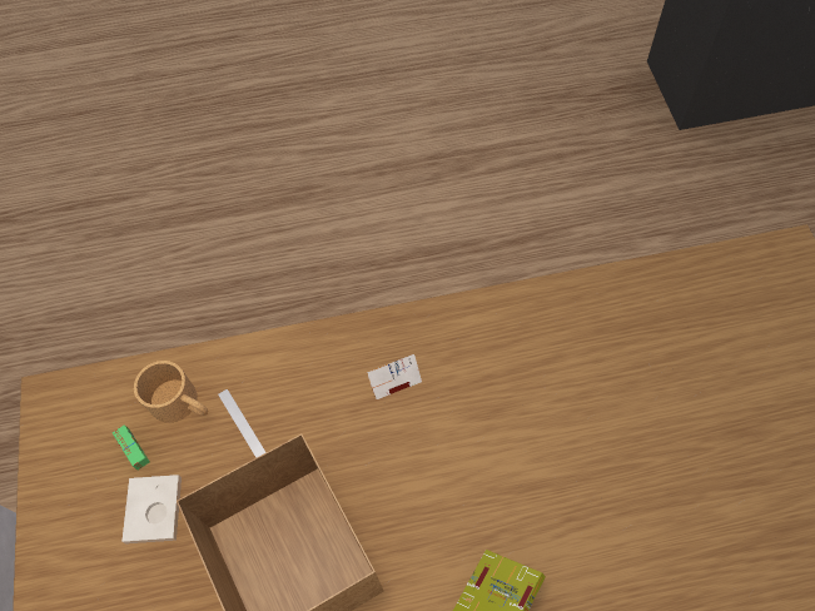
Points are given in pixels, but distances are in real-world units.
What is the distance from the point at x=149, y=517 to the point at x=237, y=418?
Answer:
About 18.3 cm
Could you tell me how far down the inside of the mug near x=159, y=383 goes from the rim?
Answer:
About 6.1 cm
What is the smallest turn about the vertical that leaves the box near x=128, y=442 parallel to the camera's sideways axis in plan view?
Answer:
About 53 degrees
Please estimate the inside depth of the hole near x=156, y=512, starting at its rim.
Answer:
About 1.0 cm
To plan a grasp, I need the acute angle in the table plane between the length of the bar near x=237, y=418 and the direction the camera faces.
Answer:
About 29 degrees
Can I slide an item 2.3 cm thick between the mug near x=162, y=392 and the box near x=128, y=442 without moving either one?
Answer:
Yep
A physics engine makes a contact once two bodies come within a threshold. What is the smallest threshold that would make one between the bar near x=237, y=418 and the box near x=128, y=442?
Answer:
About 13.2 cm
